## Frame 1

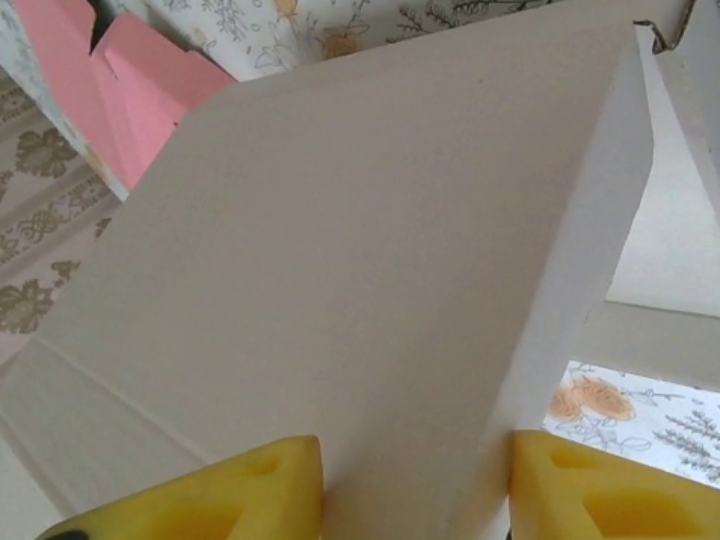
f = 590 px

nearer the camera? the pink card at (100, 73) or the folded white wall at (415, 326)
folded white wall
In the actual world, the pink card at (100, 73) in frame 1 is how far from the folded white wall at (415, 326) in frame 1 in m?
0.360
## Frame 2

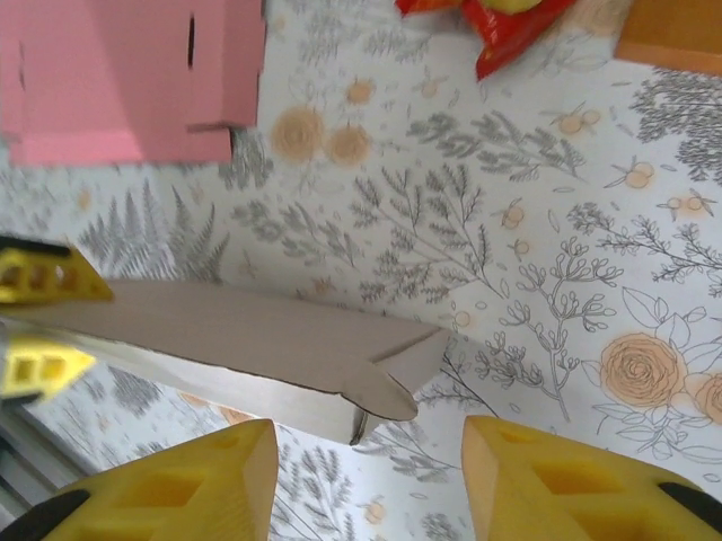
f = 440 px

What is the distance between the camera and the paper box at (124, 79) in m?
0.353
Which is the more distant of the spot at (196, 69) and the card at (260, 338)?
spot at (196, 69)
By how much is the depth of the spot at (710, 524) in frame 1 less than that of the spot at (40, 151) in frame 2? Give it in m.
0.337
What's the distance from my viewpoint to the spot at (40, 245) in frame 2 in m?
0.183
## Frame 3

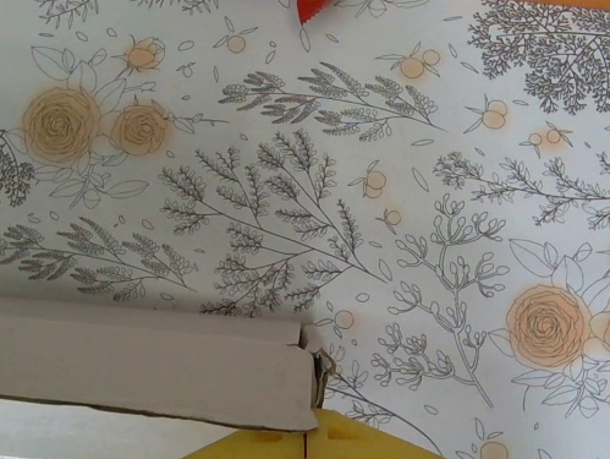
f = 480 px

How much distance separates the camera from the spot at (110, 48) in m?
0.248
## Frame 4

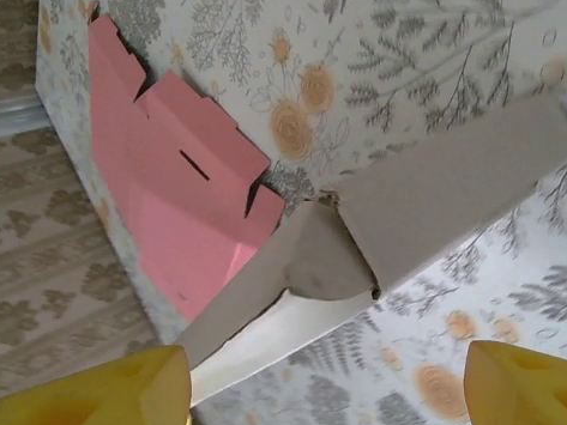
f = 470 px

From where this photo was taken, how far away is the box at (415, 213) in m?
0.116
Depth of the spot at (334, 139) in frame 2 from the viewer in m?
0.306
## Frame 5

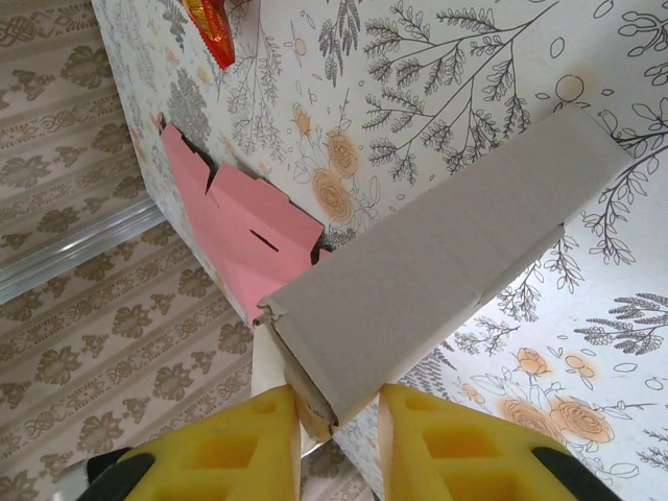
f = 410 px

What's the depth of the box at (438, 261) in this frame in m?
0.097
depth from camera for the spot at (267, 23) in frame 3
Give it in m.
0.248
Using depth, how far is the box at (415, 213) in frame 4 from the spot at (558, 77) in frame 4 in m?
0.109
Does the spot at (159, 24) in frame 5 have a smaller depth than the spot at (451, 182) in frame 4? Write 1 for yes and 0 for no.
0
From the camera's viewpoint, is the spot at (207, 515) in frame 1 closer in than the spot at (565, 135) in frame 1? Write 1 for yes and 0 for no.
1
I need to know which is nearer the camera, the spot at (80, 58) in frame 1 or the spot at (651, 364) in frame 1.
spot at (651, 364) in frame 1
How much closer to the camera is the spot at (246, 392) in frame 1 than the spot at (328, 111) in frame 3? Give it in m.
0.118
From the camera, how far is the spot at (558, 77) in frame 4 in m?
0.174
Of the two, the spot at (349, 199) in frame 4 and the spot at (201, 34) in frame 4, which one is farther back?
spot at (201, 34) in frame 4
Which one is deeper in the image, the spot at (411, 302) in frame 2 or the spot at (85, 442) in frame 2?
spot at (85, 442) in frame 2
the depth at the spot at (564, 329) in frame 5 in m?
0.191
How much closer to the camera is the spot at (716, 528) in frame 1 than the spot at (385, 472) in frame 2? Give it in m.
0.216
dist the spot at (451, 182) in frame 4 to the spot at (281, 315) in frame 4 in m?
0.060
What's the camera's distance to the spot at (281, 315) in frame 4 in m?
0.105
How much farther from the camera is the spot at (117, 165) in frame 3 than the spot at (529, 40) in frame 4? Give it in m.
0.063
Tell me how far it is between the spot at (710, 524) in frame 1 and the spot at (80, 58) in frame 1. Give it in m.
0.437
